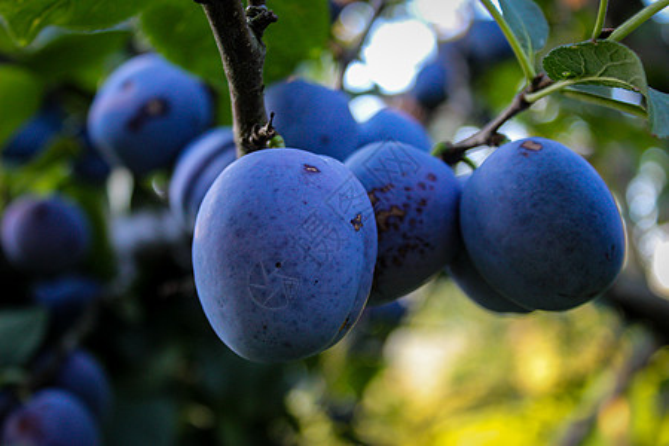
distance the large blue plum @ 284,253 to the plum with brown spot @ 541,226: 0.062 m.
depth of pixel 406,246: 0.208 m.
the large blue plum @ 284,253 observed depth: 0.176 m.
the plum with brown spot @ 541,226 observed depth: 0.202 m.
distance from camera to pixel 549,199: 0.202 m.
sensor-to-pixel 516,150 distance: 0.208 m.
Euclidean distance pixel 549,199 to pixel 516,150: 0.014 m.
